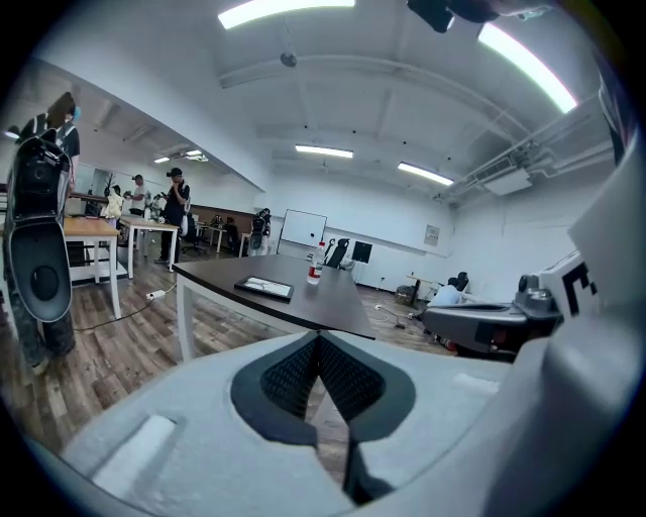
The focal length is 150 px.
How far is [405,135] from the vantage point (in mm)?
2382

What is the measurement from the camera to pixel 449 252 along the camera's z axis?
3778mm

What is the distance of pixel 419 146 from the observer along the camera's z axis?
2502mm

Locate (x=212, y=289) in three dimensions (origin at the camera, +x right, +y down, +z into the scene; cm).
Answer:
(-37.2, 11.5, 46.2)

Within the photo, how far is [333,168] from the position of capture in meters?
4.061

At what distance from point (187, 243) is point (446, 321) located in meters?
5.256

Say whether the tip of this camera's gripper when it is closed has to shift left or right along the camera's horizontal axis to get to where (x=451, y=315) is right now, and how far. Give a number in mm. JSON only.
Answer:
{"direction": "right", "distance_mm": 114}

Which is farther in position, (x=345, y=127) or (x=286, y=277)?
(x=345, y=127)

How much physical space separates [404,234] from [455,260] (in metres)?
1.667

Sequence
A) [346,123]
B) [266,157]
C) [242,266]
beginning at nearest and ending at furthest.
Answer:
[242,266] → [346,123] → [266,157]

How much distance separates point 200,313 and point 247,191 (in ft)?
13.839

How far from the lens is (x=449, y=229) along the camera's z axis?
12.497 feet

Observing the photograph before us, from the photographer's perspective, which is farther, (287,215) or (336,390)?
(287,215)

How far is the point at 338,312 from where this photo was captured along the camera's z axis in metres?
0.525

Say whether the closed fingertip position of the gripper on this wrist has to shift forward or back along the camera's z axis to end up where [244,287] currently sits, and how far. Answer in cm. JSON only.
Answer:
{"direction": "forward", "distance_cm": 39.0}

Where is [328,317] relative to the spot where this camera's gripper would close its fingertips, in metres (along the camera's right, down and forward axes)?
(0.022, 0.144, 0.360)

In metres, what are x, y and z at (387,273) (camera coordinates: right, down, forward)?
(1.973, 0.492, 4.202)

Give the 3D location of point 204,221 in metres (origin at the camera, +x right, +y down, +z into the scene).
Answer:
(-3.979, -1.203, 4.494)

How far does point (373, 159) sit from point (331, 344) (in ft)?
14.153

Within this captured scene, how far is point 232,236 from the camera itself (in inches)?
167.04

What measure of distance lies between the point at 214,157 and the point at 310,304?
3342 mm

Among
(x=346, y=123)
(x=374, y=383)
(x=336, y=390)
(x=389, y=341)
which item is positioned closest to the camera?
(x=374, y=383)

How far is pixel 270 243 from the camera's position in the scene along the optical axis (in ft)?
14.569

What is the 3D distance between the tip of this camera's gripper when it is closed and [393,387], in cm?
7.0

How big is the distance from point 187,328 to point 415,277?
4382 millimetres

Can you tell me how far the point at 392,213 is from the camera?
4038 mm

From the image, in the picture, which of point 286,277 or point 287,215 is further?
point 287,215
